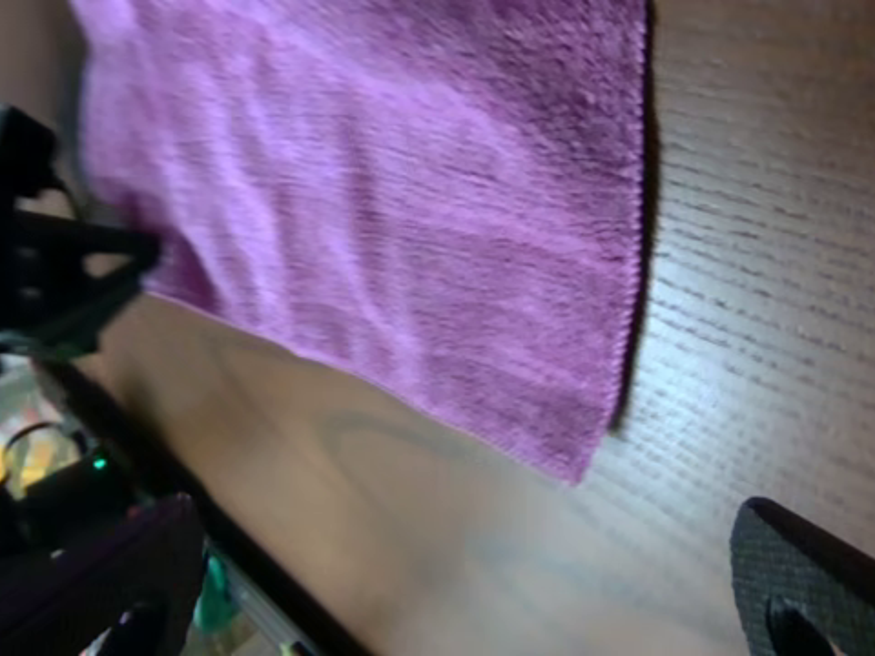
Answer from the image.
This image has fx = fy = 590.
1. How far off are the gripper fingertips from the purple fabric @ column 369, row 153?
0.135 metres
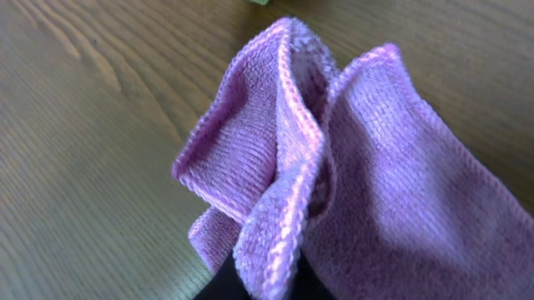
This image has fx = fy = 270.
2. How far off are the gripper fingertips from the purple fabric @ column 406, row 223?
0.077 metres
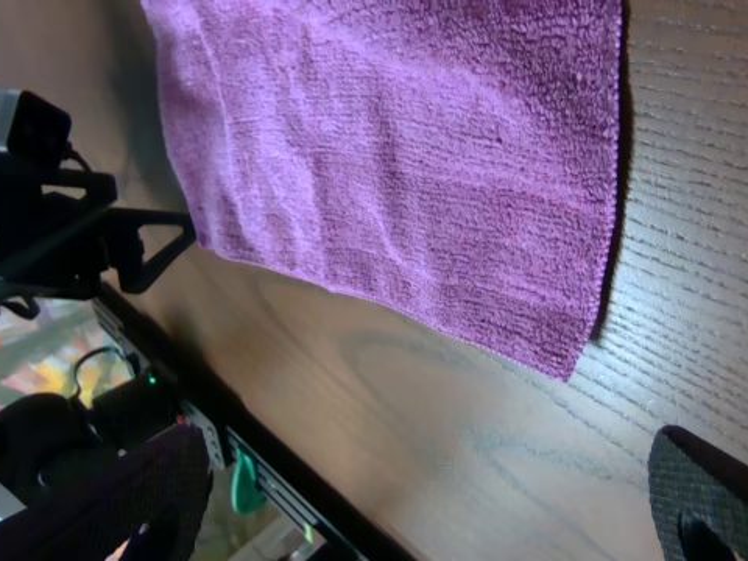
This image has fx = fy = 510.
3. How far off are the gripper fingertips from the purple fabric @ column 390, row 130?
0.153 metres
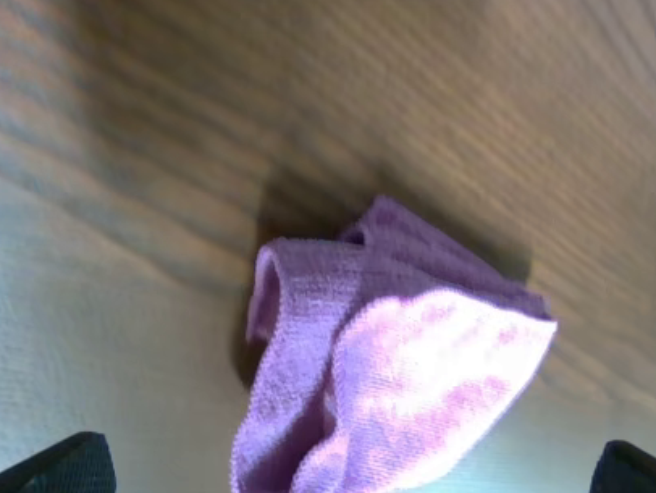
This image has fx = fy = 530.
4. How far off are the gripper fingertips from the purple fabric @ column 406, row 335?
0.117 metres
